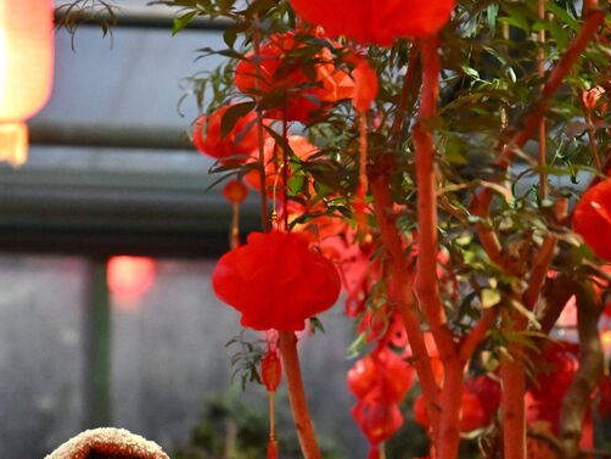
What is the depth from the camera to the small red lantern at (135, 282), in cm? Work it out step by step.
Edge pixels: (131, 255), (131, 308)
Actual size across the view ≈ 21.0 cm
Size in pixels = 308 - 255 = 53 px
Focal length ≈ 1790 px
Depth = focal length · actual size / size in pixels = 1790 · 21.0 / 53 = 709.2 cm
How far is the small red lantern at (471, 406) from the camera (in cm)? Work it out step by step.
Edge pixels: (414, 419), (500, 390)
Actual size across the view ≈ 16.9 cm
Size in pixels = √((500 - 414)² + (419 - 390)²) = 91 px
Depth = focal length · actual size / size in pixels = 1790 · 16.9 / 91 = 332.4 cm
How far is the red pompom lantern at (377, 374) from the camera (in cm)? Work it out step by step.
Edge pixels: (346, 374), (415, 374)
Actual size across the view ≈ 13.5 cm
Size in pixels = 415 - 346 = 69 px
Depth = focal length · actual size / size in pixels = 1790 · 13.5 / 69 = 350.2 cm
